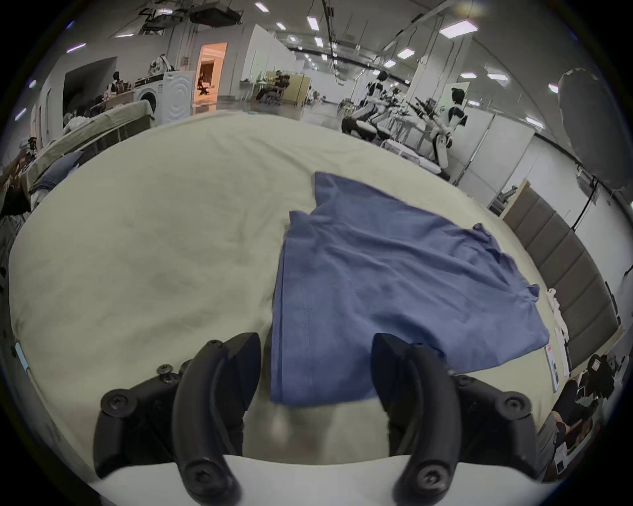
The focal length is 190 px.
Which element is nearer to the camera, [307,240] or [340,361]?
[340,361]

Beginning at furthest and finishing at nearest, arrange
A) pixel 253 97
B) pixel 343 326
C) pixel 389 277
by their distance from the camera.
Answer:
pixel 253 97 > pixel 389 277 > pixel 343 326

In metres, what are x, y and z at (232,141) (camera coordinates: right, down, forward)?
(-0.198, -0.265, 0.361)

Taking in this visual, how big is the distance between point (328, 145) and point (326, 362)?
568 mm

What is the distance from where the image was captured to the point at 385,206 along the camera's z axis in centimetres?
28.9

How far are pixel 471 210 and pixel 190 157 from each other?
0.94 m

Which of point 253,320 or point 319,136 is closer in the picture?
point 253,320

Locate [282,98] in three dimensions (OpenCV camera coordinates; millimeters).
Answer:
(-1306, -5819, 5376)

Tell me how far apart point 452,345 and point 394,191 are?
0.33 m

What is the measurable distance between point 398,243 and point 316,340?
15.3 centimetres

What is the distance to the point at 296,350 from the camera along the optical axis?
0.11m

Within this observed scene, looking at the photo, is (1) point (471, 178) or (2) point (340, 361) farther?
(1) point (471, 178)

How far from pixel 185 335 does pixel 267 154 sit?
1.146 ft

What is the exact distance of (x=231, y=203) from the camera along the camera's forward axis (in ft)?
0.68

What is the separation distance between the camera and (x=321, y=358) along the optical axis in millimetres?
114

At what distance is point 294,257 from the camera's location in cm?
16.9

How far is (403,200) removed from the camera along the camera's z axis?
35.5 centimetres

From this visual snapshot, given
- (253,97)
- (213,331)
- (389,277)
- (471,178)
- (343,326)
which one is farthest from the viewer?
(253,97)

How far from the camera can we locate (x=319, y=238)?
192 mm

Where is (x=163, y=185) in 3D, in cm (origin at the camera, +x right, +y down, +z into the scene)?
(-22.3, -9.9, 19.9)

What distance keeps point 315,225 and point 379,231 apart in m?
0.09

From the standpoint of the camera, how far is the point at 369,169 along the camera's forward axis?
439mm

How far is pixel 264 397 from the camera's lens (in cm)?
9.4
